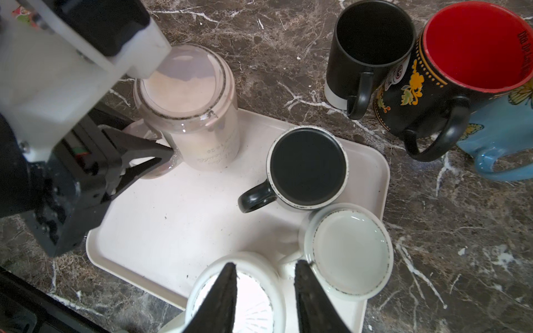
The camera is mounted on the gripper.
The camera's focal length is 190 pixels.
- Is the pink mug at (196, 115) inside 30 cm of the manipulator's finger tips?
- Yes.
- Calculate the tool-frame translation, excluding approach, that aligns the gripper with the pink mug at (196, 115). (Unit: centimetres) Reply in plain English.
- To line the gripper up with the pink mug at (196, 115) in its own frame, it should move 5.4 cm to the left and 5.3 cm up.
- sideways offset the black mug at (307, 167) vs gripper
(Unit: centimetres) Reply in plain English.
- The left-right offset of the black mug at (307, 167) with respect to the end effector is 4.2 cm to the right.
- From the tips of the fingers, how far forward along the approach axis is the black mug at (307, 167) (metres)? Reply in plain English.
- The black mug at (307, 167) lies ahead of the gripper tips, along the gripper axis, by 0.099 m.
